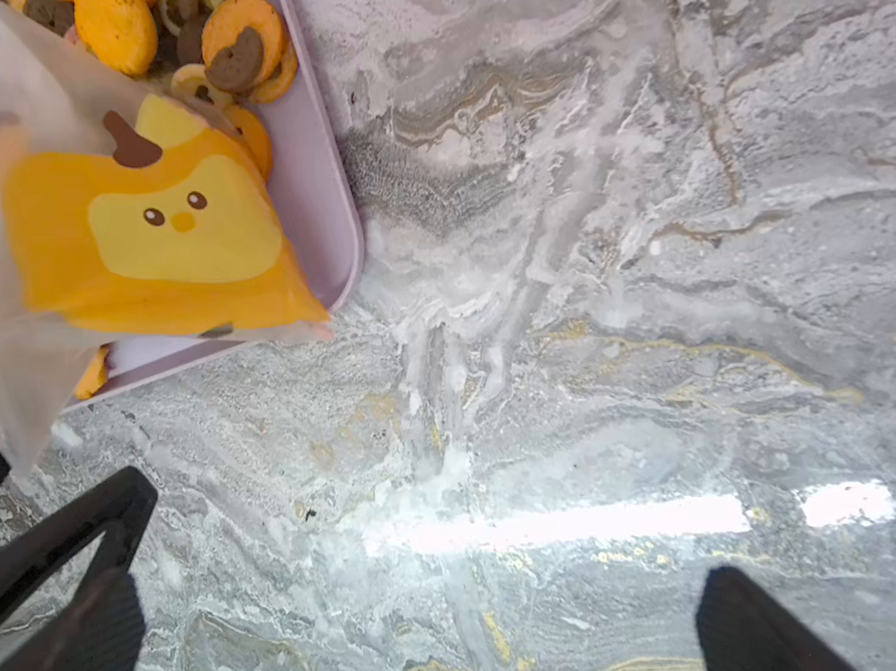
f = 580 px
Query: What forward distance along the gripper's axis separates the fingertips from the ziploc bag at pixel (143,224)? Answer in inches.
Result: Approx. 4.9 in.
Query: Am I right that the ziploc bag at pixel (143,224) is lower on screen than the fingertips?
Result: No.
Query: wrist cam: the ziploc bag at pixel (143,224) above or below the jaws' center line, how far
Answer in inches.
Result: 0.5 in up in the wrist view.
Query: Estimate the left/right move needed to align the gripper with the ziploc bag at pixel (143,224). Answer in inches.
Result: 3.8 in to the left.
